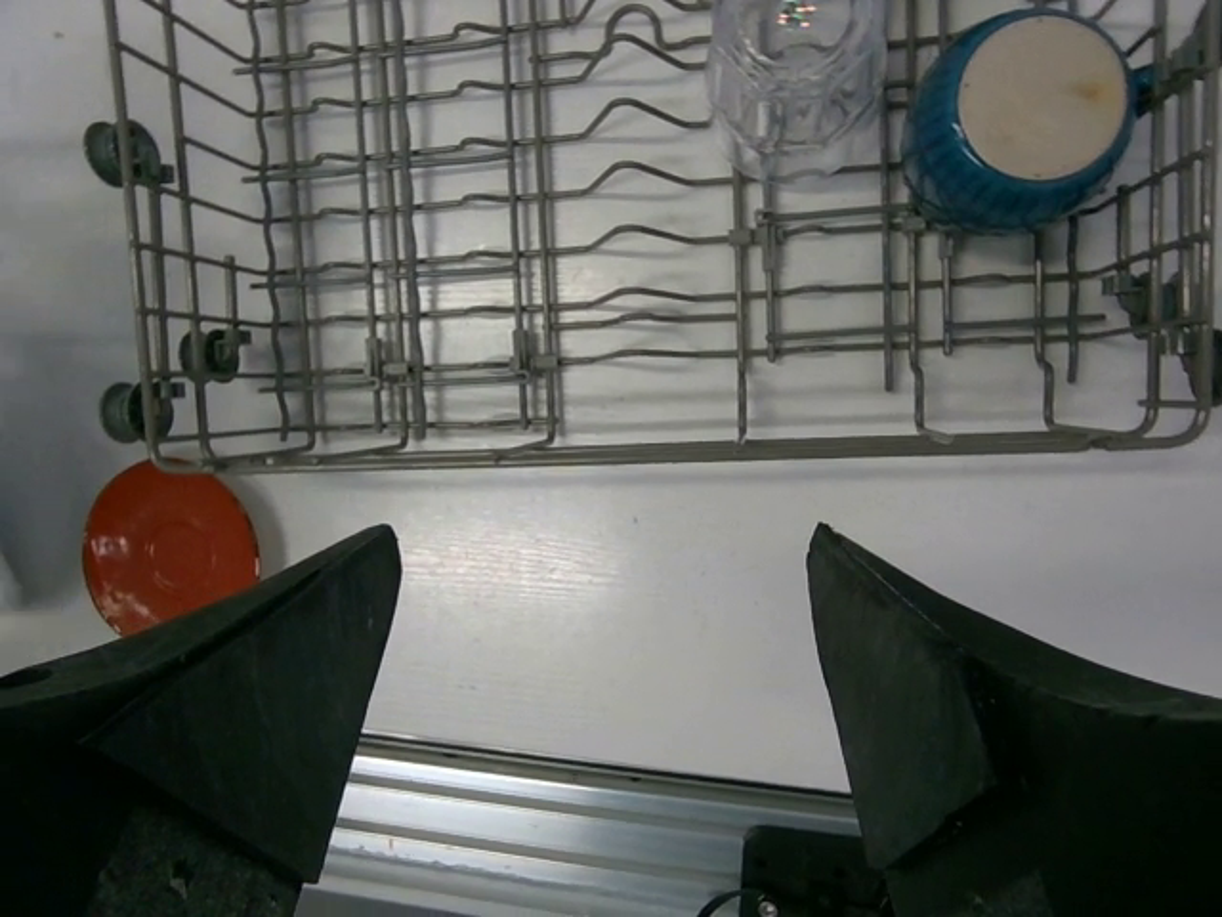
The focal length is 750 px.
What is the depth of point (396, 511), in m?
0.427
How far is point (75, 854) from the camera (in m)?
0.066
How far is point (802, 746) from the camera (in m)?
0.395
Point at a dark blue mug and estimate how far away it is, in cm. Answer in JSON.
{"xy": [1024, 113], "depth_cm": 28.4}
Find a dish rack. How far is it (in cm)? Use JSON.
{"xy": [451, 234], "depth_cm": 40.5}
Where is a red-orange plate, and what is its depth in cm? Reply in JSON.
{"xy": [172, 549], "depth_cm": 44.5}
